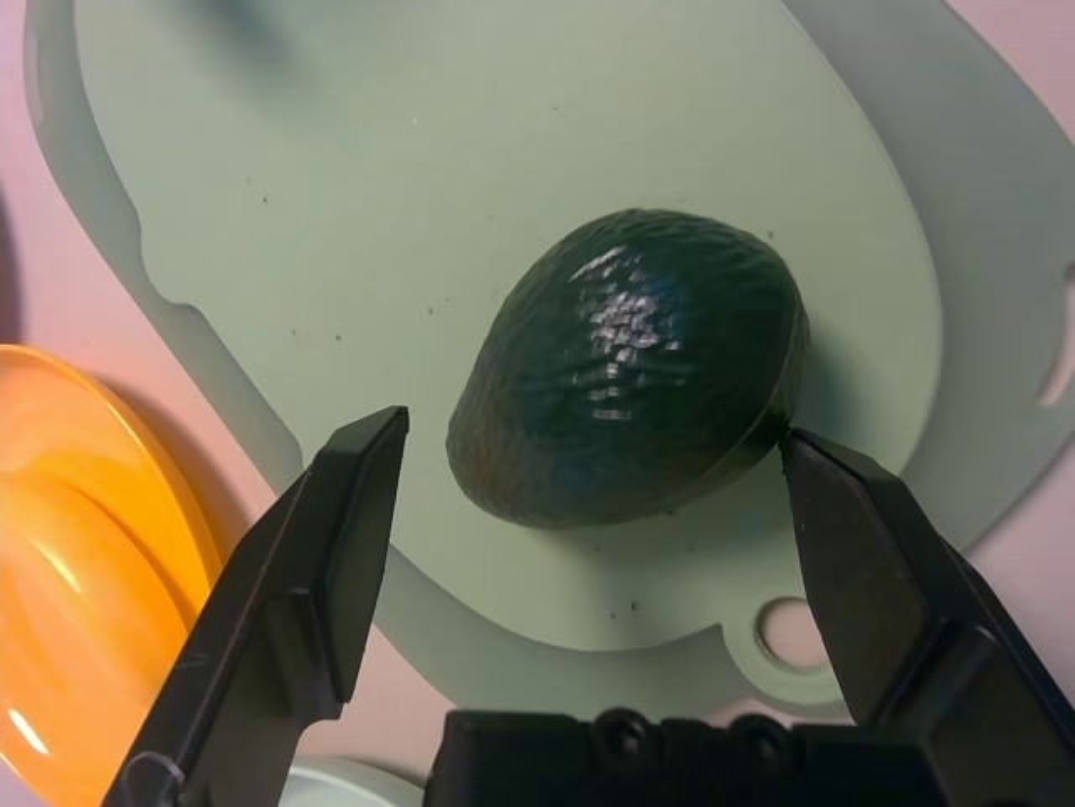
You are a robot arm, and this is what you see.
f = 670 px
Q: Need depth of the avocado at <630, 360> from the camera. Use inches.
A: 5
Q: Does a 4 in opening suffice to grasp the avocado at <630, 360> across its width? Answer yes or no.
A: Yes
